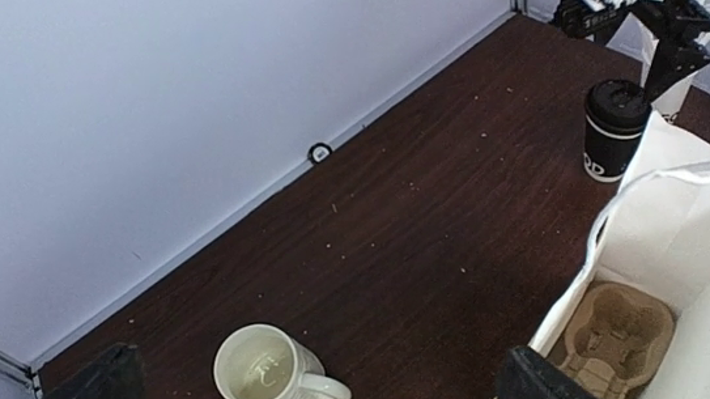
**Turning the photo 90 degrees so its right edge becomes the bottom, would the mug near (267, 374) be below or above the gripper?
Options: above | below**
above

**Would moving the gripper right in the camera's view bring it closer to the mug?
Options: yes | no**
no

